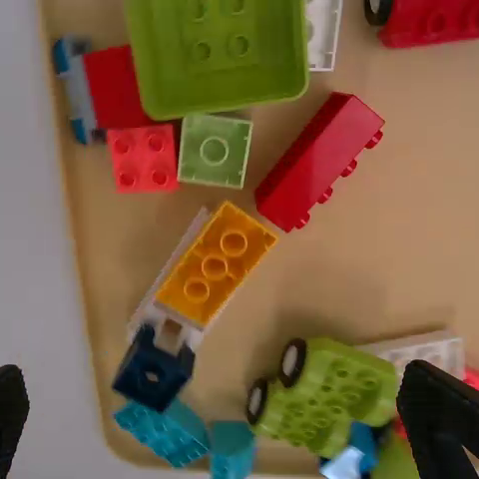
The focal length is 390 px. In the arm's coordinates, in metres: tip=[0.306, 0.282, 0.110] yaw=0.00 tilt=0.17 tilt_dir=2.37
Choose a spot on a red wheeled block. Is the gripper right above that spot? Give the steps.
Red wheeled block: pixel (442, 21)
Spot straight below the gripper: (239, 241)
Gap right in the picture ≈ 0.082 m
Gap up in the picture ≈ 0.097 m
Picture right, in the arm's axes = (cos(yaw), sin(yaw)) = (cos(0.00), sin(0.00)) = (1.000, 0.000)
Picture up, in the arm's axes = (-sin(yaw), cos(yaw)) = (0.000, 1.000)
Move = gap right × picture right + gap up × picture up = 0.082 × (1.000, 0.000) + 0.097 × (0.000, 1.000) = (0.082, 0.097) m
Goal = tip + move = (0.306, 0.282) + (0.082, 0.097) = (0.388, 0.379) m
Distance to move = √(0.082² + 0.097²) = 0.127 m
Lined up (within 0.02 m)? 0.127 ≥ 0.02, so no
